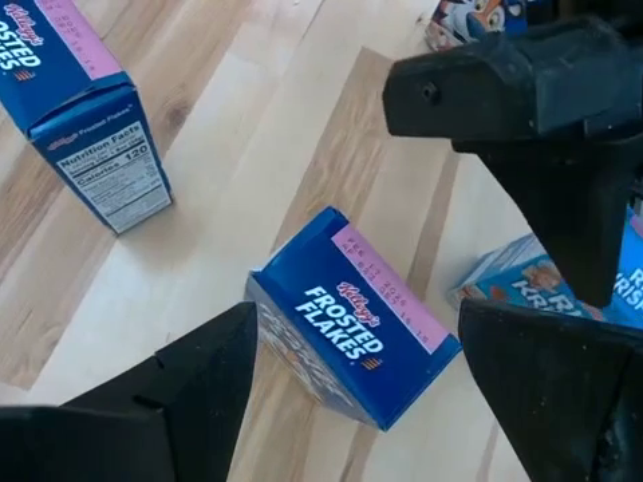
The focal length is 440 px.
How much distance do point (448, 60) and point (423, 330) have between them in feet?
0.317

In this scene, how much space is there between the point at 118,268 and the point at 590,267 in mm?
239

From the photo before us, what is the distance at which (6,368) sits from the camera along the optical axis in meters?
0.229

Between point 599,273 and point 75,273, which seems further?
point 75,273

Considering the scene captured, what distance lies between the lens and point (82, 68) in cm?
16.4

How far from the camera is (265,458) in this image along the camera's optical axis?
0.250 m

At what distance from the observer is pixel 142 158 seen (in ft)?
0.693

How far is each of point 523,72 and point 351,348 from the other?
10.1 cm

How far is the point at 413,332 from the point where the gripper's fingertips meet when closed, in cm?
5.8

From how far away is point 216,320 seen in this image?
0.091 metres

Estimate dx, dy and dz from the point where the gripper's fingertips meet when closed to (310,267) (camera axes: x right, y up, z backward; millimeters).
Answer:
(-13, 11, -49)

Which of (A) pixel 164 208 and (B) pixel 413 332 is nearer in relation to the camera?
(B) pixel 413 332

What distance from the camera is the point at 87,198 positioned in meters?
0.212

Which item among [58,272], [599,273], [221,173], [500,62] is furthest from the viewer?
[221,173]

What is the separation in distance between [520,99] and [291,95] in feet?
0.784

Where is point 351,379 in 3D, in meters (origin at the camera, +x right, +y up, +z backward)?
(0.011, -0.049, -0.152)

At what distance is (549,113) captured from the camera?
0.101 meters

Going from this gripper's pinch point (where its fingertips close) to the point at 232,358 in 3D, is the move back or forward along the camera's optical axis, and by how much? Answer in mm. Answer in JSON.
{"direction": "back", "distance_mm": 24}

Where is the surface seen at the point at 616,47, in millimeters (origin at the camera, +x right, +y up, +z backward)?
(73, 48, -107)

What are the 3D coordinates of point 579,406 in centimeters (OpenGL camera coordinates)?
(3.9, -2.5, -6.5)

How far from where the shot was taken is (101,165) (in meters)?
0.194

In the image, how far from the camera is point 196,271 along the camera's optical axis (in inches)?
10.53

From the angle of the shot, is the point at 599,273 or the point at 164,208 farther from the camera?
the point at 164,208

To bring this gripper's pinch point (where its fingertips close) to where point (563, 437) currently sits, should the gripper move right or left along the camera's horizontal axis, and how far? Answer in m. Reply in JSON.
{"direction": "right", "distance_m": 0.030}

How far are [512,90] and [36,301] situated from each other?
258mm

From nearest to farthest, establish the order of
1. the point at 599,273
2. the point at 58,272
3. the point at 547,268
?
the point at 599,273, the point at 547,268, the point at 58,272

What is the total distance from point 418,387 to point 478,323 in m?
0.070
